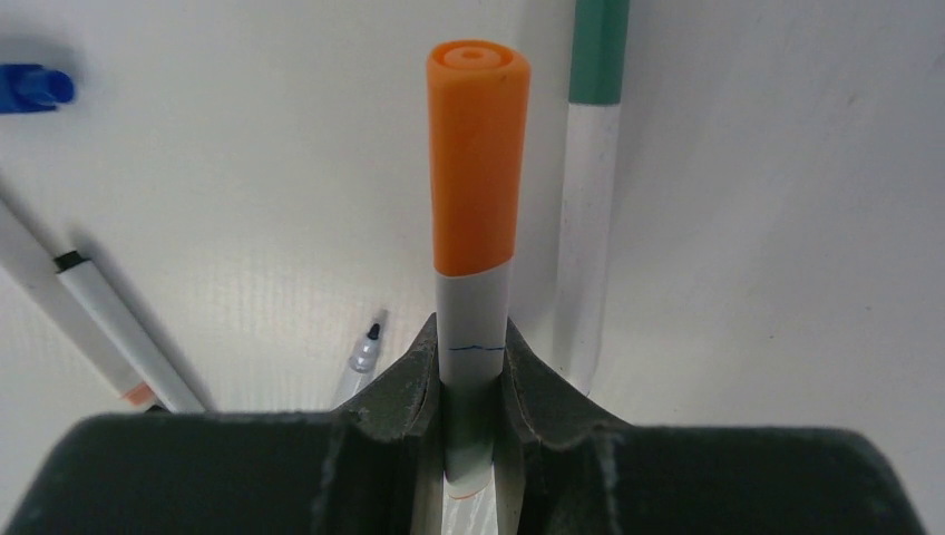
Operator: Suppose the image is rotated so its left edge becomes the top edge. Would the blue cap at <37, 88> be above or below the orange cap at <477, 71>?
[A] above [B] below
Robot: A
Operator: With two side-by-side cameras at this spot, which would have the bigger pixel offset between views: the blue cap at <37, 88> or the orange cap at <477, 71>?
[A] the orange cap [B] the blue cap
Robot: A
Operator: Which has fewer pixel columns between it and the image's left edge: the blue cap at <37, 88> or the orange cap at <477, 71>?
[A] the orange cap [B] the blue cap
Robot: B
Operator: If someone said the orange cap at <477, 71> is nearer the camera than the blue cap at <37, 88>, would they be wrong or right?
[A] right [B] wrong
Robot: A
